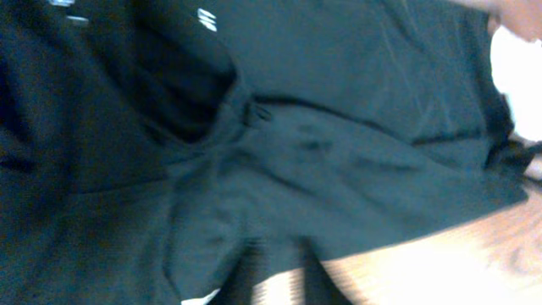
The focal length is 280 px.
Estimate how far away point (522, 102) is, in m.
0.41
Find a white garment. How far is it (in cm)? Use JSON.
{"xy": [517, 54], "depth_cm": 41.3}
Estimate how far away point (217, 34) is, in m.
0.21
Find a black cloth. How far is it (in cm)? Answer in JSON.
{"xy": [307, 123], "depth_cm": 24.7}
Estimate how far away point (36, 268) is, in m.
0.16
